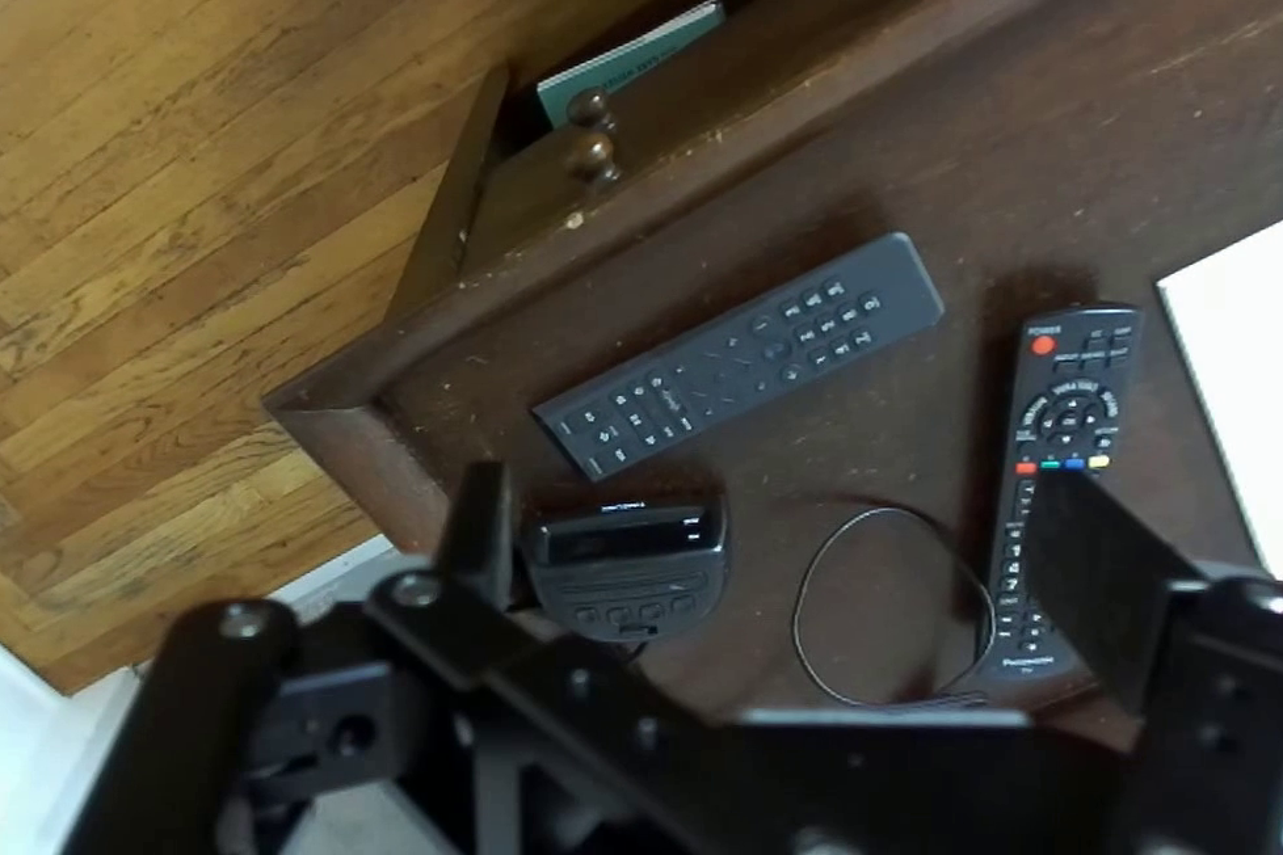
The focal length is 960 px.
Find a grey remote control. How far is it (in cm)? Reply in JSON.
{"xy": [740, 357], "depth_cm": 40.3}
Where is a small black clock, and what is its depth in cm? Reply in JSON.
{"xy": [631, 586], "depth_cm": 45.0}
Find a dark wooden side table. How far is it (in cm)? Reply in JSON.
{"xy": [1046, 148], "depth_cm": 37.8}
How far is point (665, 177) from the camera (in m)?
0.363
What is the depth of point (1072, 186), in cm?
38.7
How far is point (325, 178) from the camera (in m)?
1.087
